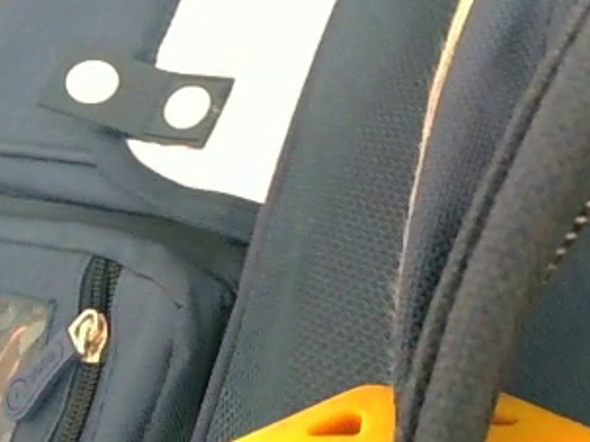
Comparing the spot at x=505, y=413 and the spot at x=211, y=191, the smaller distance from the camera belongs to the spot at x=505, y=413.
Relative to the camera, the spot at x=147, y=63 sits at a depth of 245 millimeters.
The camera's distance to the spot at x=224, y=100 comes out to 224 millimeters.
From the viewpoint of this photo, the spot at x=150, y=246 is 224 millimeters away.
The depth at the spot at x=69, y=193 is 243 millimeters.
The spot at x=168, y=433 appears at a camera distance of 212 millimeters.
